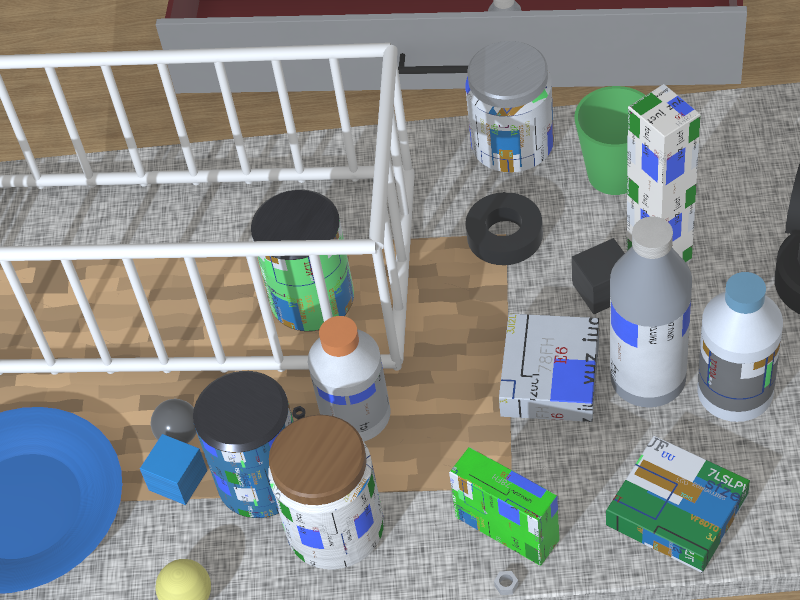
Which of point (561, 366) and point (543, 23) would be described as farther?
point (543, 23)

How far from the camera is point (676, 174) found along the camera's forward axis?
1.41 metres

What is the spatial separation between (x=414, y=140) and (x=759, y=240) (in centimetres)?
33.3

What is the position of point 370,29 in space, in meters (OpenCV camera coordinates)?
(-0.042, -0.384, 2.490)

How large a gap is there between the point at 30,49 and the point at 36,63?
4.901 ft

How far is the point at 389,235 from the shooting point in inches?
55.94

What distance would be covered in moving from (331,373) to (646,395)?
259 mm

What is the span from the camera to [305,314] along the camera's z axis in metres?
1.49

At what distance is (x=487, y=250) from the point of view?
1527 mm

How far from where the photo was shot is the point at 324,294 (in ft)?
4.60

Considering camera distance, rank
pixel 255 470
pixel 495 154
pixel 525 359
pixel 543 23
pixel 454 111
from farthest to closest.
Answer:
pixel 454 111, pixel 543 23, pixel 495 154, pixel 525 359, pixel 255 470

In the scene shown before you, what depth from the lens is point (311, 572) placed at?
1.38 m

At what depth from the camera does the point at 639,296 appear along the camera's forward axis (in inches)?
52.27

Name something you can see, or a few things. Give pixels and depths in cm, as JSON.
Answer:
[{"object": "bottle", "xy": [349, 376], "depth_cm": 137.6}, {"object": "jar", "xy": [510, 106], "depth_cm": 152.7}]

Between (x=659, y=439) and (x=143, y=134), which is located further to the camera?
(x=143, y=134)

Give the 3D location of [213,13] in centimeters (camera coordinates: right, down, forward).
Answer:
(-28.9, -44.4, 271.9)

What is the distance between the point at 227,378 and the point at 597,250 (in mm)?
343

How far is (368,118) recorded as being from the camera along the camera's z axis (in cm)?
278.1
